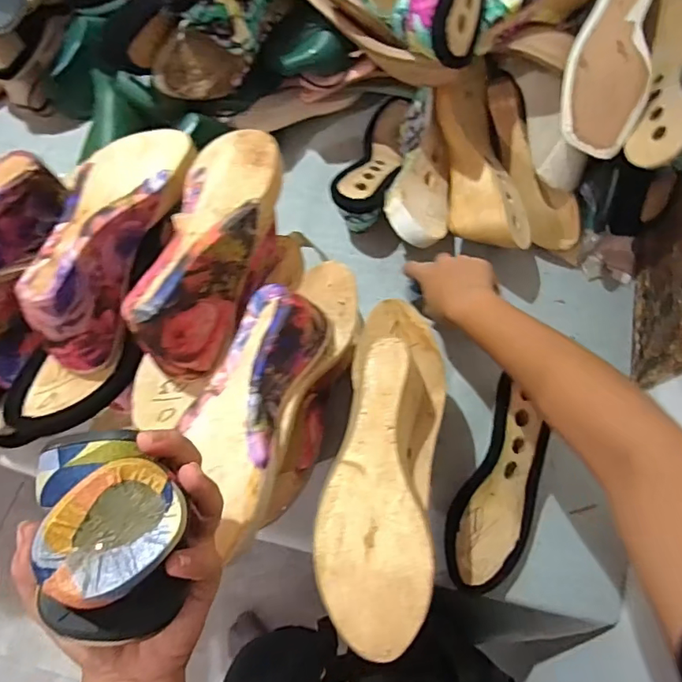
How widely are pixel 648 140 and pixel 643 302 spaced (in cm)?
19.6

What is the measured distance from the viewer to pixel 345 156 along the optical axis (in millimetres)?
707

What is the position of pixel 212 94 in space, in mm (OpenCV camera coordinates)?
(-151, -294, 620)

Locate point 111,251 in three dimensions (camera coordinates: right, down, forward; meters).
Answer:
(-0.194, -0.076, 0.450)

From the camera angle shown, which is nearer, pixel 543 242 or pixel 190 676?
pixel 543 242

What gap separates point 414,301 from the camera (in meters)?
0.613

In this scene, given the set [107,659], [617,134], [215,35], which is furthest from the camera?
[215,35]

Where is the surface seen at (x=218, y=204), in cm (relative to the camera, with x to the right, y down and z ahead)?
(-10.0, -11.3, 43.1)

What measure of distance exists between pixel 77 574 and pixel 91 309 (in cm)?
27.7

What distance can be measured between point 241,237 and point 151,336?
4.21 inches

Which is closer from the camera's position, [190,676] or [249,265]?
[249,265]

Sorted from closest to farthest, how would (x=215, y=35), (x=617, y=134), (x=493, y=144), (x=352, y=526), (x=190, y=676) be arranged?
(x=352, y=526) → (x=617, y=134) → (x=215, y=35) → (x=493, y=144) → (x=190, y=676)

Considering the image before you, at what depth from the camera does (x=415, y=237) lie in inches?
22.43

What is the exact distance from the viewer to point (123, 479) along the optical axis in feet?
0.719

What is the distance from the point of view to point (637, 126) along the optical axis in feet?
1.662

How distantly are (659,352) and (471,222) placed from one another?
254 mm

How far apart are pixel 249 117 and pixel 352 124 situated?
5.59 inches

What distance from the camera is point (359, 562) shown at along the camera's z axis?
334mm

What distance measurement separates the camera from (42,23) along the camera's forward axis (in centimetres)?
70.7

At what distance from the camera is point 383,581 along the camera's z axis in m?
0.329

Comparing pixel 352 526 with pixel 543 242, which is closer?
pixel 352 526

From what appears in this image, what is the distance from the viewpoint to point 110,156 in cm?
47.0

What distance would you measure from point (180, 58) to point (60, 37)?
0.273 m
